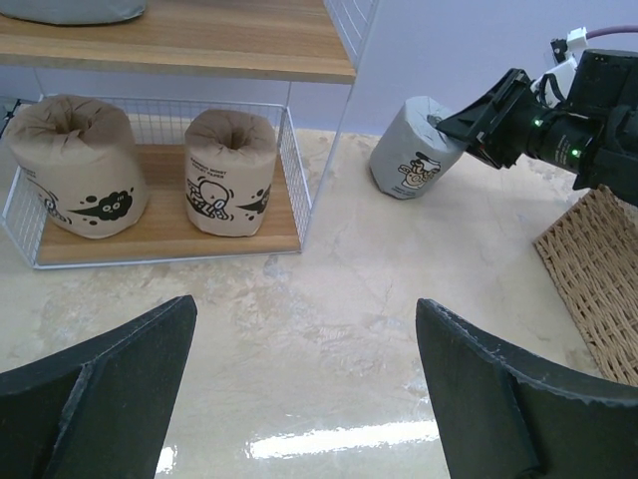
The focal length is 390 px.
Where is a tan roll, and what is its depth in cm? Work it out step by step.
Location: (231, 145)
Edges: (231, 111), (231, 236)
Apparent size = 236 - 111 = 125 px
Real size: about 14.2 cm
Depth = focal length * real size / apparent size = 390 * 14.2 / 125 = 44.3 cm
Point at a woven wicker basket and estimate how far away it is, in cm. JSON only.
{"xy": [588, 249], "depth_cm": 51.7}
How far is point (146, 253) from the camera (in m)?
0.440
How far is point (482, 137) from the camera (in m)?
0.473
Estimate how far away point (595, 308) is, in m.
0.505
